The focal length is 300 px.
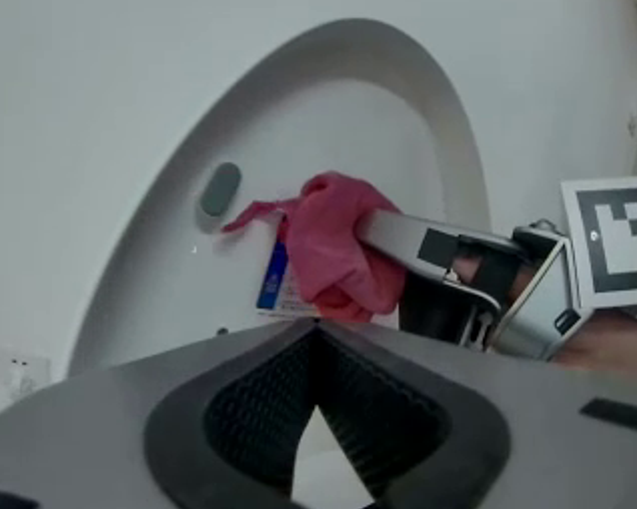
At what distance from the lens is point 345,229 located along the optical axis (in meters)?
0.217

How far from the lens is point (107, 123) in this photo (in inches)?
6.90

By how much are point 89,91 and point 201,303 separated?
174 millimetres

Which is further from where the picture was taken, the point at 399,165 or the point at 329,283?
the point at 399,165

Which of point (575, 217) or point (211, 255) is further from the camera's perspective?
point (211, 255)

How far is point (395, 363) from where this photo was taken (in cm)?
8.3

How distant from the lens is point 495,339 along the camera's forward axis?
14.5 centimetres

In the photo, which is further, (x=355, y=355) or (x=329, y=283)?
(x=329, y=283)

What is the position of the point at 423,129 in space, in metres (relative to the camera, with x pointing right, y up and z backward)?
(0.119, 0.135, -0.305)

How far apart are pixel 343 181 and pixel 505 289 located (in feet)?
0.410

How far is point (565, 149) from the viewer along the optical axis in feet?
2.498

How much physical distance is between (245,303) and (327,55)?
20.9 centimetres

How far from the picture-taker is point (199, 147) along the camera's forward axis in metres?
0.177

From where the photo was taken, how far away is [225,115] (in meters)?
0.180

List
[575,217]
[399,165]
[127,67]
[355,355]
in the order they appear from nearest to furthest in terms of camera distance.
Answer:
[355,355] → [575,217] → [127,67] → [399,165]

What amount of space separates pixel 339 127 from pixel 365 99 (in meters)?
0.043

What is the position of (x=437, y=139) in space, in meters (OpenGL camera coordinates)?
(0.139, 0.127, -0.316)

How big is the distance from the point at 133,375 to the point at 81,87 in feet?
0.682

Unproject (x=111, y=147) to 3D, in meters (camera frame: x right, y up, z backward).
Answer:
(-0.151, 0.071, -0.182)

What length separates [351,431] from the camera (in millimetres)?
96

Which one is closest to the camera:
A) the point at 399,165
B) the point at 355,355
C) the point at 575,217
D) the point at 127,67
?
the point at 355,355

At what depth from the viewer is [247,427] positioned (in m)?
0.076

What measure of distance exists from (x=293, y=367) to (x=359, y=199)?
14.3 cm
